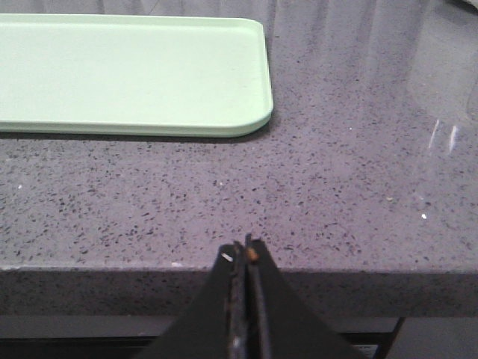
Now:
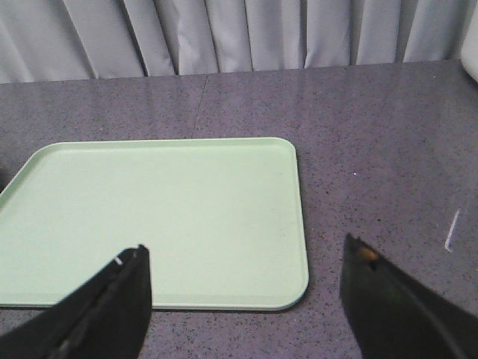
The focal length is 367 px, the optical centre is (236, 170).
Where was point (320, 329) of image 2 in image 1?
[286, 155]
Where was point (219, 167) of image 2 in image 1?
[172, 39]
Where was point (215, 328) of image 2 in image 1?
[148, 154]
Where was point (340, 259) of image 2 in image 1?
[312, 106]
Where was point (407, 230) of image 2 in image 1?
[390, 87]
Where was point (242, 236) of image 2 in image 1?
[193, 85]
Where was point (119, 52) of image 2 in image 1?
out of view
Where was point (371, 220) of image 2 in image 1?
[349, 80]
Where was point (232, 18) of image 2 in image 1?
out of view
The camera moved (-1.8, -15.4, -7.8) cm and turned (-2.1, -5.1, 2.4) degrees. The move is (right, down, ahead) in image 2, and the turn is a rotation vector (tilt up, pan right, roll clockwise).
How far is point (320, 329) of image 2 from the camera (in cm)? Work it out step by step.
In image 1: (286, 155)
Lens distortion: small
With the camera's turn undone = (286, 155) rotated by (2.1, 5.1, -2.4) degrees = (319, 138)
Parallax in y = 138 - 329 = -191 px
Pixels from centre = 138 - 170 = -32 px
Depth = (focal length * move down - pixels from centre * move ahead) / parallax = (367 * (-15.4) - (-32) * (-7.8)) / (-191) = (-5651.8 - 249.6) / (-191) = -5901.4 / (-191) = 30.9 cm
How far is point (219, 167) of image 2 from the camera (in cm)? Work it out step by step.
In image 1: (172, 39)
Lens distortion: small
With the camera's turn undone = (172, 39) rotated by (2.1, 5.1, -2.4) degrees = (199, 27)
Parallax in y = 27 - 167 = -140 px
Pixels from centre = 27 - 170 = -143 px
Depth = (focal length * move down - pixels from centre * move ahead) / parallax = (367 * (-15.4) - (-143) * (-7.8)) / (-140) = (-5651.8 - 1115.4) / (-140) = -6767.2 / (-140) = 48.3 cm
